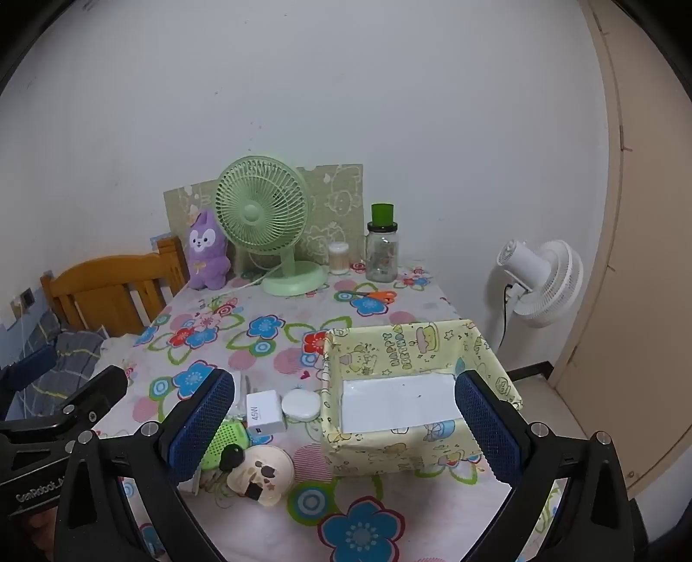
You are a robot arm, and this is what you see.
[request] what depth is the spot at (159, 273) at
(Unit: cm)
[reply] In camera coordinates, the spot at (159, 273) has a depth of 70 cm.
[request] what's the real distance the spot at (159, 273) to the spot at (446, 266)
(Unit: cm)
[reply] A string stretched from the spot at (159, 273) to the spot at (446, 266) would measure 92 cm.
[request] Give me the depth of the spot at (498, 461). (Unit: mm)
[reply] The range from the camera to the spot at (498, 461) is 64 mm.
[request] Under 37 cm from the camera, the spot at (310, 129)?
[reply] Nope
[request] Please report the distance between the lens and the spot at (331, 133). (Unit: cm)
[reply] The spot at (331, 133) appears at a camera distance of 60 cm.
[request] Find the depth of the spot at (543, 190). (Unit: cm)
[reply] In this image, the depth of the spot at (543, 190) is roughly 68 cm.
